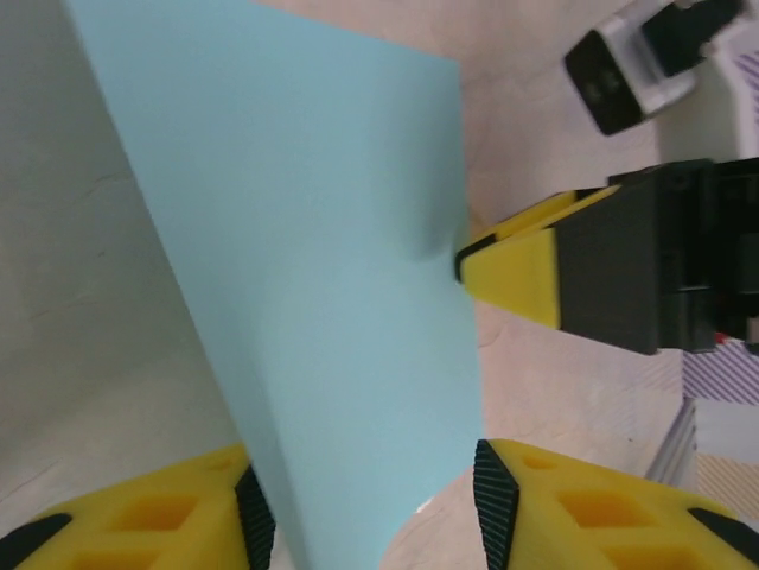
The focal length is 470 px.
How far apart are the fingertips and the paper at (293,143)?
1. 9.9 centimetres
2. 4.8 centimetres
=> 1
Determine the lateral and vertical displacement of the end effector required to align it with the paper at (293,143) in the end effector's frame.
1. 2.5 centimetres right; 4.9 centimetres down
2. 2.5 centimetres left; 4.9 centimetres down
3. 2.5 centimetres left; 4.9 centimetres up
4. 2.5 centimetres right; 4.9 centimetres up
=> 3
